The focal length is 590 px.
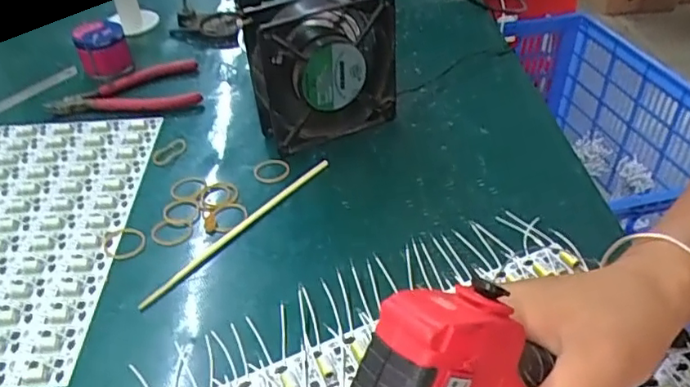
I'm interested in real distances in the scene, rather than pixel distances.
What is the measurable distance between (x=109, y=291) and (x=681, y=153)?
1.14m

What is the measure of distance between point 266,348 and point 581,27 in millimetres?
1197

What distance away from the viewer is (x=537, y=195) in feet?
1.50

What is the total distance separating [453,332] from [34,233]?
14.87 inches

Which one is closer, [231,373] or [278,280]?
[231,373]

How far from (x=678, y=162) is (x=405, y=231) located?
38.89 inches

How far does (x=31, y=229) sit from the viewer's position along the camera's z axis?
1.475 feet

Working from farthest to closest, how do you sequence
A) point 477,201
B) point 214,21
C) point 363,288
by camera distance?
1. point 214,21
2. point 477,201
3. point 363,288

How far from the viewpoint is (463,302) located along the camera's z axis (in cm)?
19.7

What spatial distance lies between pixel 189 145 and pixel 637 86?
1028 millimetres

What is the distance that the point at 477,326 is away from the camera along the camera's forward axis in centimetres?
18.5

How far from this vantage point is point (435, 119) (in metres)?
0.54

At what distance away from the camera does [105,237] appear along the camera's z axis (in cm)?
44.2

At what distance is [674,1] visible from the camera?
6.702ft

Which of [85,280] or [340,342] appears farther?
[85,280]

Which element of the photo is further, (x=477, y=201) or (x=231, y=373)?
(x=477, y=201)

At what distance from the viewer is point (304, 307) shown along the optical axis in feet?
1.23

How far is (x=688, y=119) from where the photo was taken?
112.3 centimetres

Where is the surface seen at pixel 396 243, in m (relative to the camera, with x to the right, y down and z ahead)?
(0.037, 0.036, 0.423)

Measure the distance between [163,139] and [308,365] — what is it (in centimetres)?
28.4

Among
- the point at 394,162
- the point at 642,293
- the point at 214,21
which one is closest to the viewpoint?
the point at 642,293

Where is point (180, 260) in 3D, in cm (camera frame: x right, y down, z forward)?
(-11.9, 4.8, 42.3)

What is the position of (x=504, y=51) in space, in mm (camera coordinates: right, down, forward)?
(164, -146, 602)
